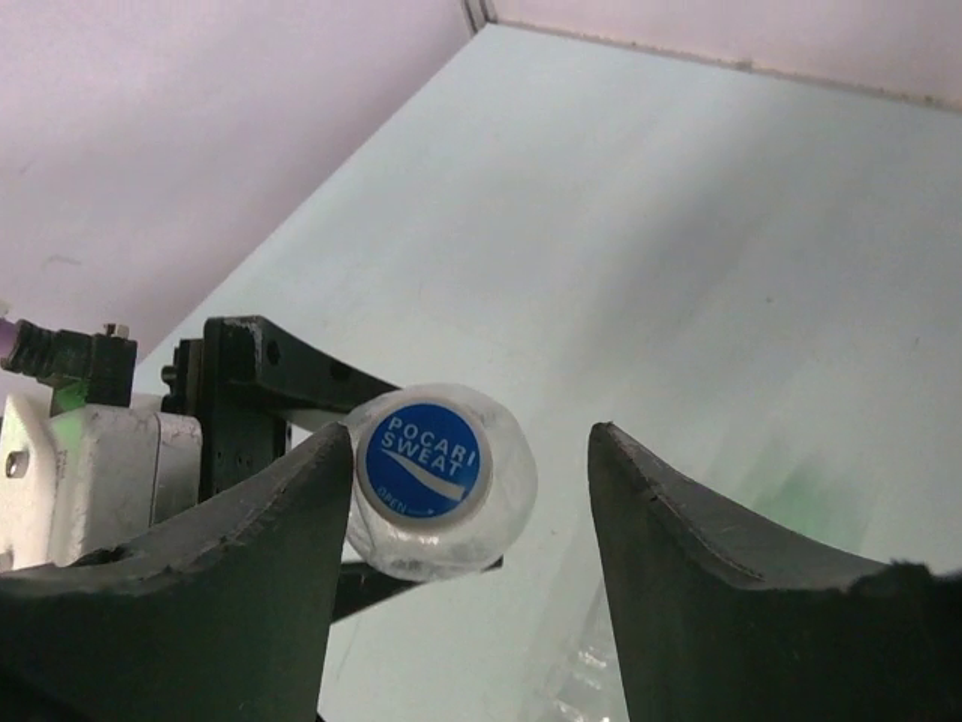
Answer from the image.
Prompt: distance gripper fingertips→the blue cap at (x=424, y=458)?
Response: Roughly 0.017 m.

